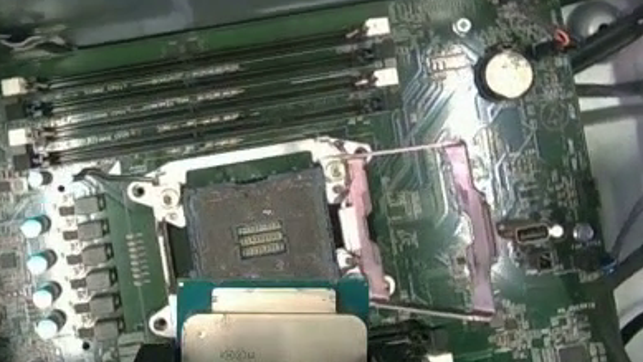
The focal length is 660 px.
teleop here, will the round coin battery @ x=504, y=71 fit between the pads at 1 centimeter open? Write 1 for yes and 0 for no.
0
